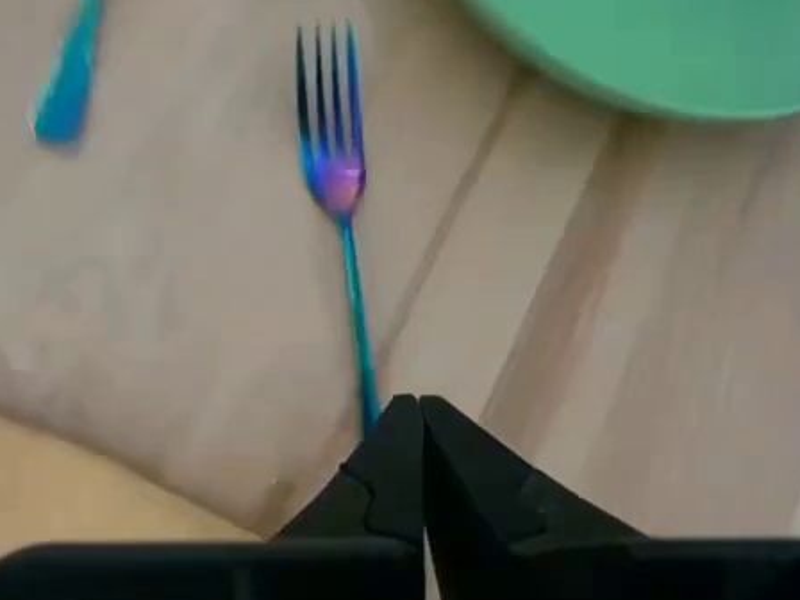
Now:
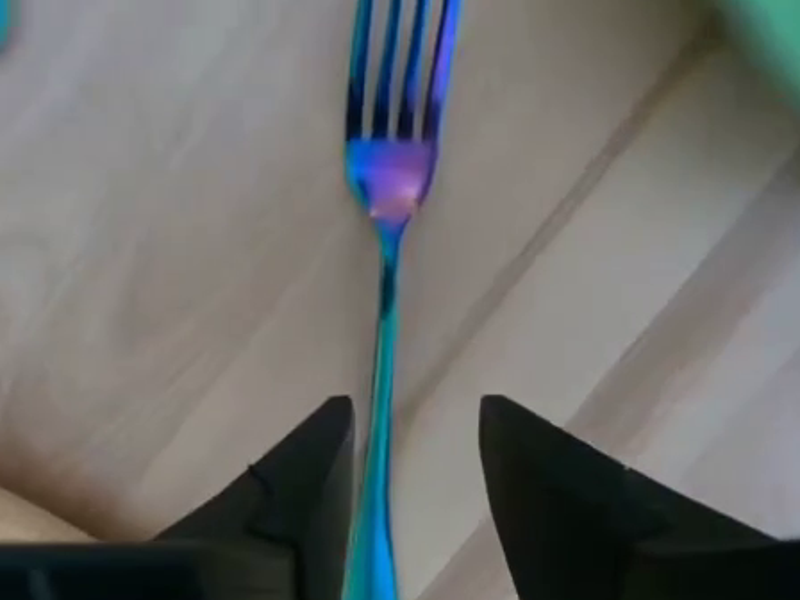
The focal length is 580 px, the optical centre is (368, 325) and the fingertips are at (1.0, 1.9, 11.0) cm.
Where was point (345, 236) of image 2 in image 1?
[310, 239]
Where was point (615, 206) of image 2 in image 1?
[490, 199]
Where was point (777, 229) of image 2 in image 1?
[608, 205]
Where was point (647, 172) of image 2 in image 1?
[506, 176]
